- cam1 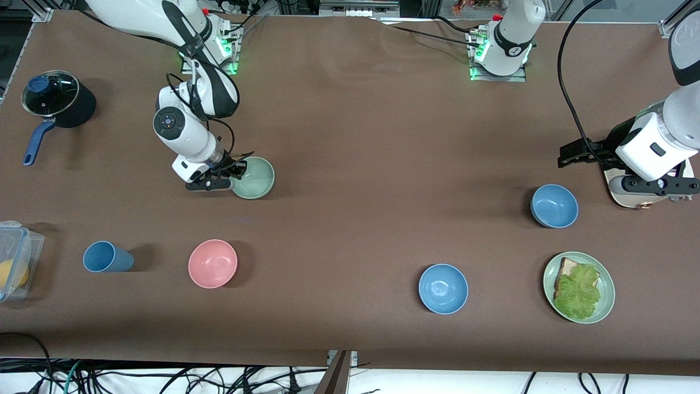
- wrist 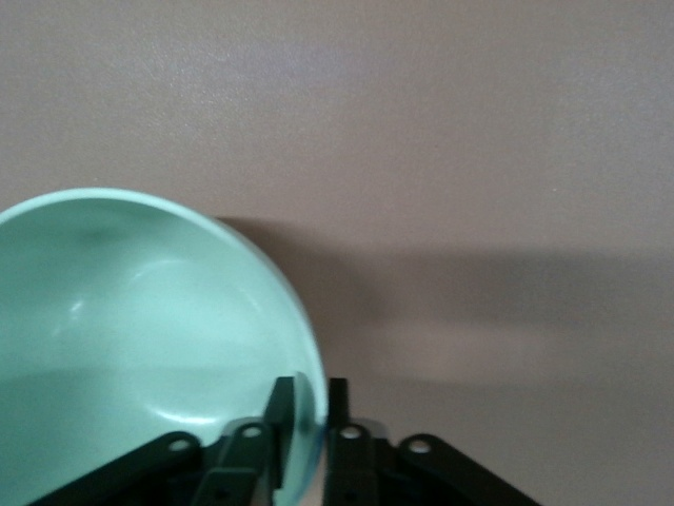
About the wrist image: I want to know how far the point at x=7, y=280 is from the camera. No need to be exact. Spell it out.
Fourteen centimetres

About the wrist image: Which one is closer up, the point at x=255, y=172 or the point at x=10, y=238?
The point at x=10, y=238

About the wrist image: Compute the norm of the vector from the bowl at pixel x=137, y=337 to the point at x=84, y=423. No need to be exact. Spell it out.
Four centimetres

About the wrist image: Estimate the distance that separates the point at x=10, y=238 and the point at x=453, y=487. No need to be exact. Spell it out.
Fifteen centimetres

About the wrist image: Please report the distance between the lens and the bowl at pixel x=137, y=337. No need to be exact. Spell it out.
Seventeen centimetres

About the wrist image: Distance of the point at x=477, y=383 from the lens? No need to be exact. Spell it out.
Nineteen centimetres

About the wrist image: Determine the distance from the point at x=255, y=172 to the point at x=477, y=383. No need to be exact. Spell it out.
Fourteen centimetres

